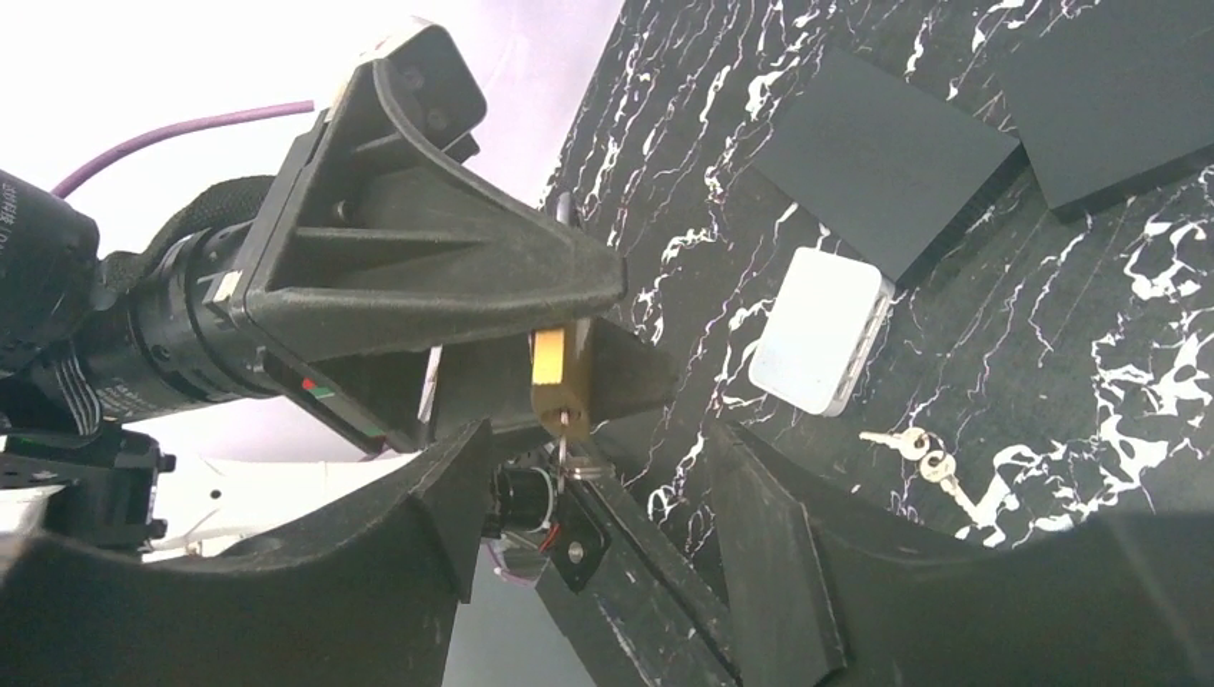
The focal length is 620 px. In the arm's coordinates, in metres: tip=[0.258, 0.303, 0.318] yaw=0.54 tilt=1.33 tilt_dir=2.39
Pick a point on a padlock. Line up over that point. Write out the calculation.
Padlock: at (551, 375)
Going straight down, the gripper lands at: (575, 423)
Gap right in the picture ≈ 0.010 m (as if seen from straight overhead; perspective puts the point's pixel left of the landing spot)
Gap up in the picture ≈ 0.007 m
Picture right, in the arm's axes = (cos(yaw), sin(yaw)) = (cos(0.54), sin(0.54)) = (0.858, 0.514)
Picture up, in the arm's axes = (-sin(yaw), cos(yaw)) = (-0.514, 0.858)
Move = gap right · picture right + gap up · picture up = 0.010 · (0.858, 0.514) + 0.007 · (-0.514, 0.858) = (0.005, 0.011) m
New position = tip + move = (0.258, 0.303) + (0.005, 0.011) = (0.263, 0.314) m
Length of the move = √(0.005² + 0.011²) = 0.012 m
Lined up before the move (within 0.02 m)? 0.012 < 0.02, so yes
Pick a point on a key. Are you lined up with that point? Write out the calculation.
Key: at (563, 430)
Going straight down, the gripper lands at: (575, 423)
Gap right in the picture ≈ -0.006 m
Gap up in the picture ≈ 0.000 m
Picture right, in the arm's axes = (cos(yaw), sin(yaw)) = (cos(0.54), sin(0.54)) = (0.858, 0.514)
Picture up, in the arm's axes = (-sin(yaw), cos(yaw)) = (-0.514, 0.858)
Move = gap right · picture right + gap up · picture up = -0.006 · (0.858, 0.514) + 0.000 · (-0.514, 0.858) = (-0.005, -0.003) m
New position = tip + move = (0.258, 0.303) + (-0.005, -0.003) = (0.253, 0.300) m
Length of the move = √((-0.005)² + (-0.003)²) = 0.006 m
Lined up (within 0.02 m)? 0.006 < 0.02, so yes
